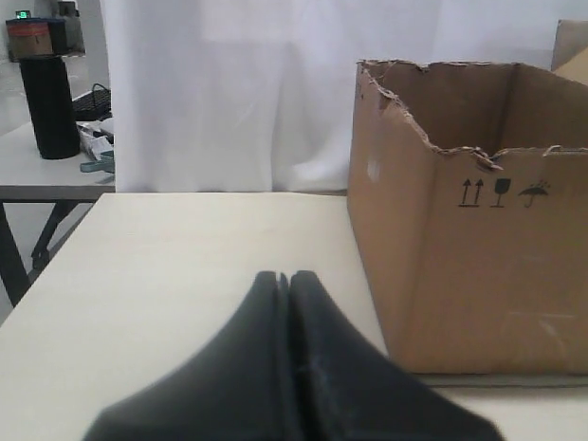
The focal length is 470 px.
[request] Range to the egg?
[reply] not in the image
[request] Find the wider carton and give the pixel.
[reply] (485, 270)
[request] Need depth of point (19, 413) from the camera.
[reply] 360 mm
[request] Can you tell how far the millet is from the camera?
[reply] not in the image
